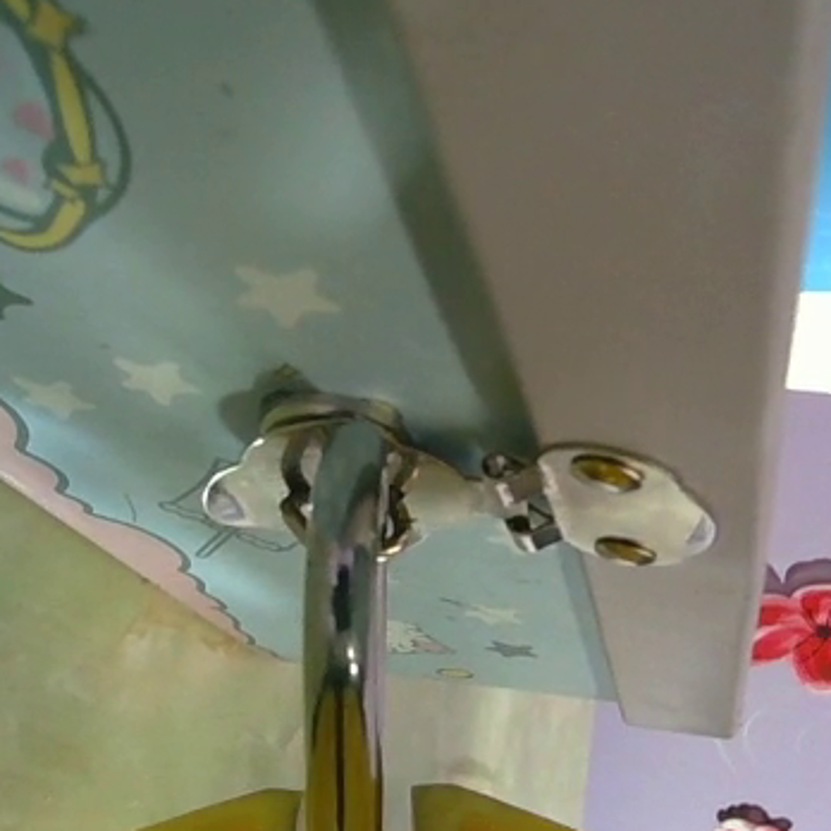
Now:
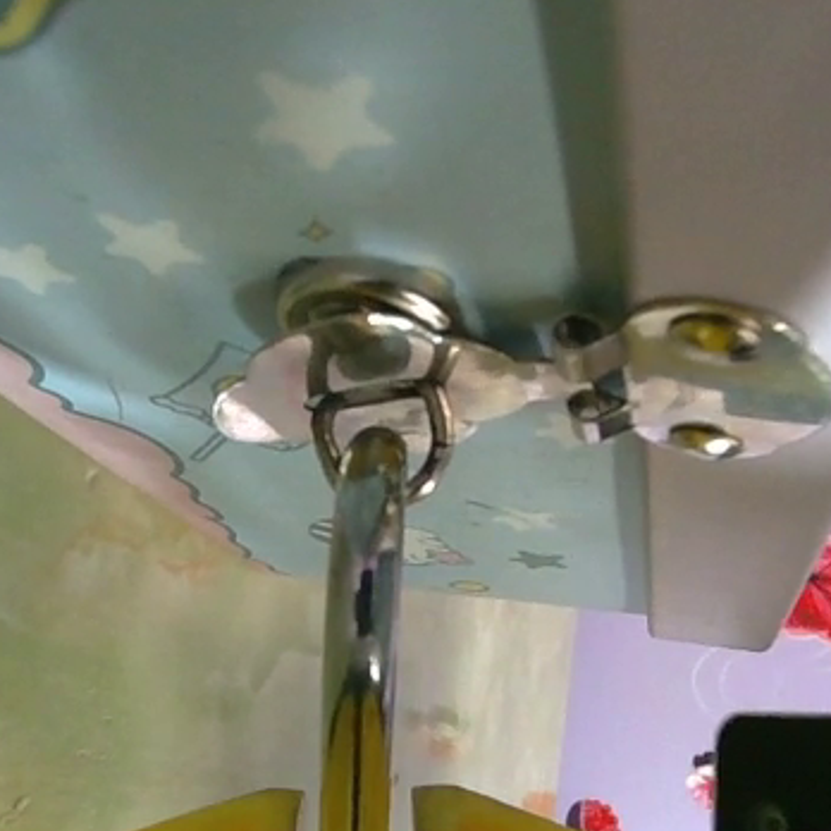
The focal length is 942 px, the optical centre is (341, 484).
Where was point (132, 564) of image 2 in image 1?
[178, 642]
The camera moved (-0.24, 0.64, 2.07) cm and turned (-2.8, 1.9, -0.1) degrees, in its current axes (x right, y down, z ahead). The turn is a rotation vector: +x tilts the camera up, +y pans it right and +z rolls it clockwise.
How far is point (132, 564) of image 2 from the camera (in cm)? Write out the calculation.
In image 1: (178, 642)
Lens distortion: small
Corrected for the turn = (178, 642) rotated by (2.8, -1.9, 0.1) degrees = (147, 596)
Parallax in y = 596 - 564 = 32 px
Pixels from centre = 596 - 484 = 112 px
Depth = (focal length * move down - pixels from centre * move ahead) / parallax = (942 * 0.64 - 112 * 2.07) / 32 = (602.88 - 231.84) / 32 = 371.04 / 32 = 11.6 cm
